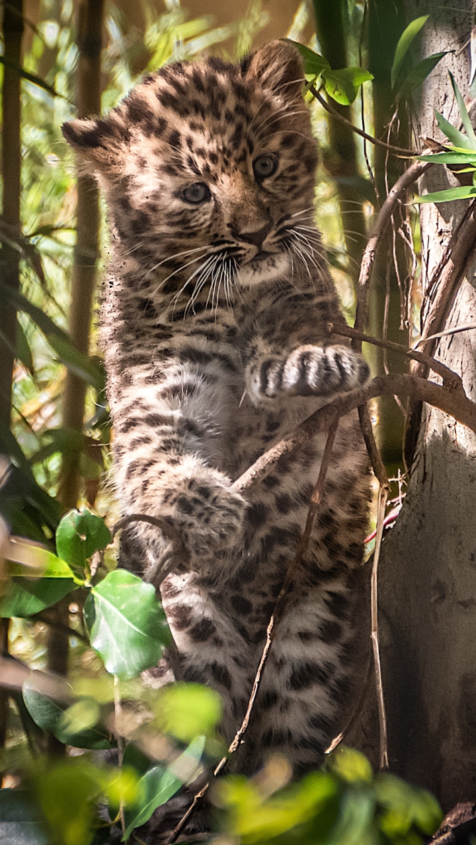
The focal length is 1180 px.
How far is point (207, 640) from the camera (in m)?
0.91
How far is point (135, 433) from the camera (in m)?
0.93
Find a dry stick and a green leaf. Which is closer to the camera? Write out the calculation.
Dry stick: pixel (375, 628), depth ≈ 73.8 cm
Green leaf: pixel (126, 624), depth ≈ 64.9 cm
Comparison: 64.9 < 73.8
Closer to the camera: green leaf
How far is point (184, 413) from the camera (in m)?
0.93
